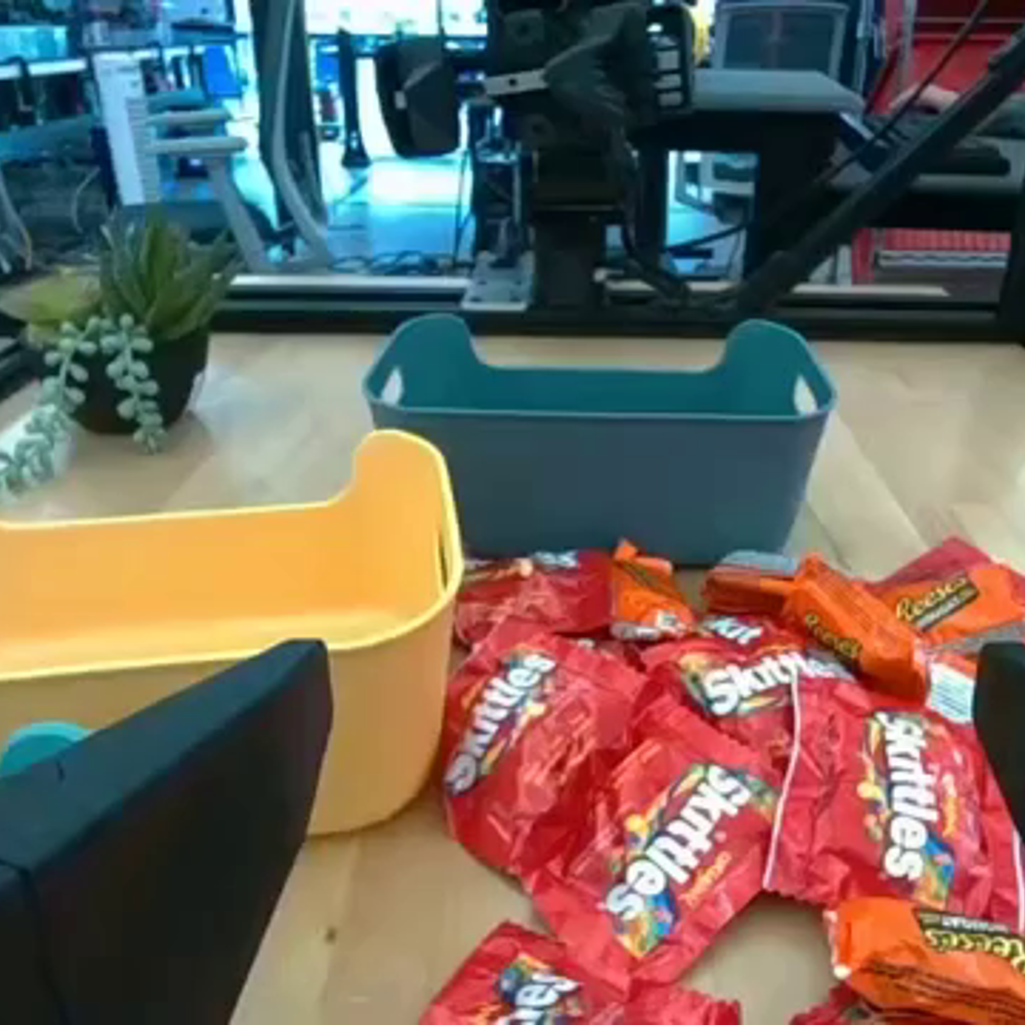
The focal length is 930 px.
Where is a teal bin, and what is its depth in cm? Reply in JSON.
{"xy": [656, 456], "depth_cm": 37.5}
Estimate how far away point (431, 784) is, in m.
0.30
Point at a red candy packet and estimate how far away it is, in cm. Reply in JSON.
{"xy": [650, 881], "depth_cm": 25.3}
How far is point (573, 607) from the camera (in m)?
0.36
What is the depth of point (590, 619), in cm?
35.8
